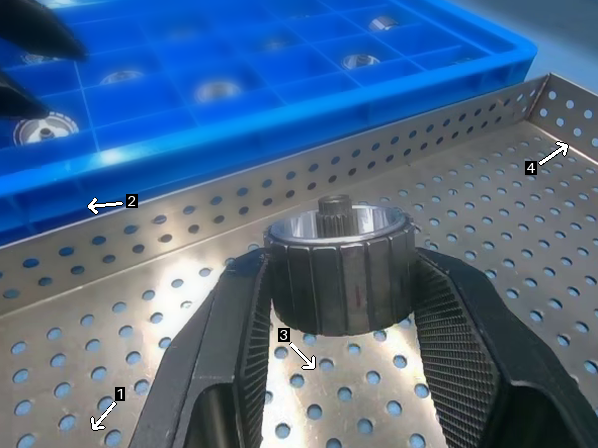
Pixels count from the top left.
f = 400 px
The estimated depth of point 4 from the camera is 324 millimeters.
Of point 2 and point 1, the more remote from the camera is point 2.
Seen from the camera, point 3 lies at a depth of 194 millimeters.
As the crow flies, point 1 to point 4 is 376 millimeters.
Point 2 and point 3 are 143 millimeters apart.
